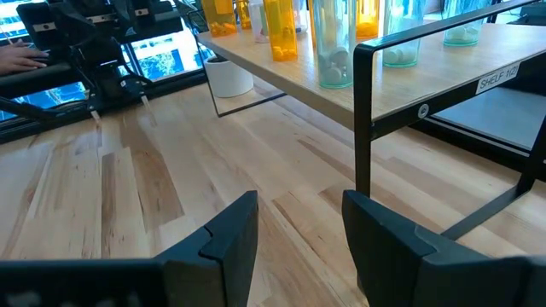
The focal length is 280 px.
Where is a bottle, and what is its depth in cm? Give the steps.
Position in the image: (279, 42)
Edge pixels: (269, 31), (294, 28)
Apparent size = sqrt((294 - 269)^2 + (31 - 28)^2) = 25 px
Real size ≈ 2.1 cm
Depth = focal length * real size / apparent size = 280 * 2.1 / 25 = 23.5 cm
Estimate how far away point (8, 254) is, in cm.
29.2
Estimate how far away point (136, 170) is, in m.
0.40
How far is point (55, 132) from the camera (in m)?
0.56
